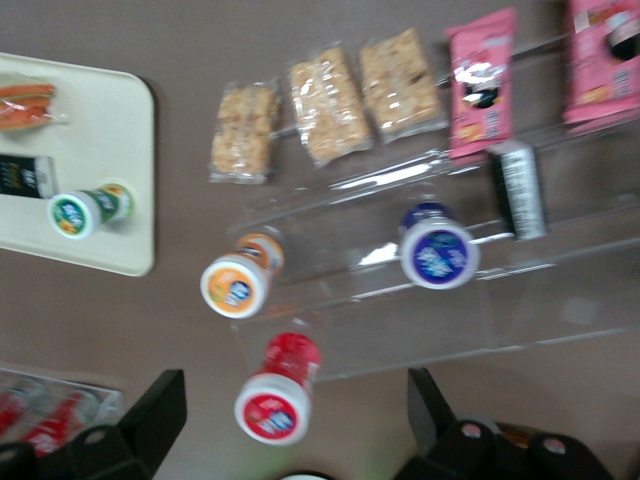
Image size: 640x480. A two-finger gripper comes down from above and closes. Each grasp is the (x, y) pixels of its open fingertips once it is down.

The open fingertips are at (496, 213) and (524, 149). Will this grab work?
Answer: No

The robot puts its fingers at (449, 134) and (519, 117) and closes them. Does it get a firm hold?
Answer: No

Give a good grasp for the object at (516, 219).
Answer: [[478, 195], [543, 180]]

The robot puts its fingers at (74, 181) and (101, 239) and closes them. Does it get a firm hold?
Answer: Yes

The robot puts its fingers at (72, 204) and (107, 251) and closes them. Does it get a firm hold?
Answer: No

